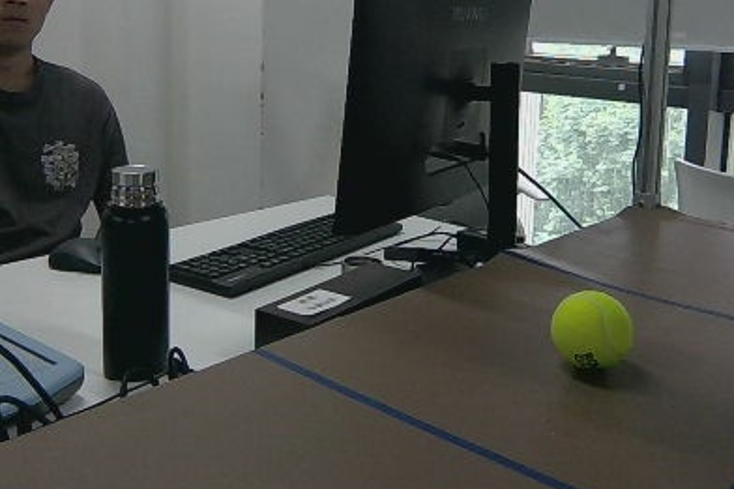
To wedge a folded napkin into the gap between the monitor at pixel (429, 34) and the tennis ball, which side of the tennis ball should it go against, from the camera's view: left or right?
=> Left.
If you convert top-origin pixel y to y-up coordinates using y' = height - y, which has the smaller y', the monitor or the tennis ball?
=> The tennis ball.
After turning the image a quarter turn counterclockwise, would the tennis ball sit below or above the monitor?
=> Above.
Suppose the image is rotated 180 degrees. Which of the tennis ball or the monitor would end up nearer the top edge?
=> The tennis ball.
